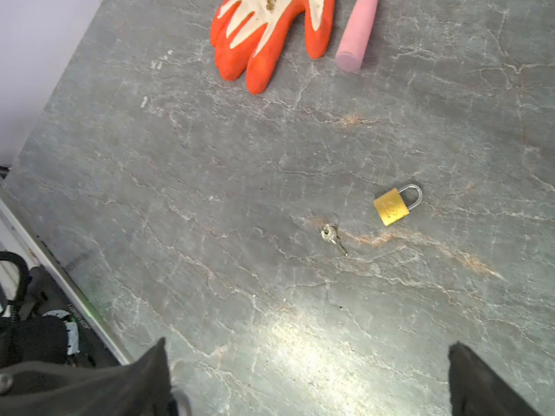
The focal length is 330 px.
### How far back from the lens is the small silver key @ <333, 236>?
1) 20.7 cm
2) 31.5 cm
2)

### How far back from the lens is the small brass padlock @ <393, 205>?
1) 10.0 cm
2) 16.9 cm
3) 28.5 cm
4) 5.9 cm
3)

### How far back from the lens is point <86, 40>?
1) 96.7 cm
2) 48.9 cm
2)

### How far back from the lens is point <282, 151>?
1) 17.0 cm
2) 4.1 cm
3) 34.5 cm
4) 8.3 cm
3)

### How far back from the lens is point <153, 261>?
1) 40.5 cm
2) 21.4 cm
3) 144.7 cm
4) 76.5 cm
1)

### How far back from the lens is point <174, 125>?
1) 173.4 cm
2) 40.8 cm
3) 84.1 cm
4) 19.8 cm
2)

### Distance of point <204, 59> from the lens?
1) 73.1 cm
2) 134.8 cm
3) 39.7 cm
3)

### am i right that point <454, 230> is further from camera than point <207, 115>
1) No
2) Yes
1)

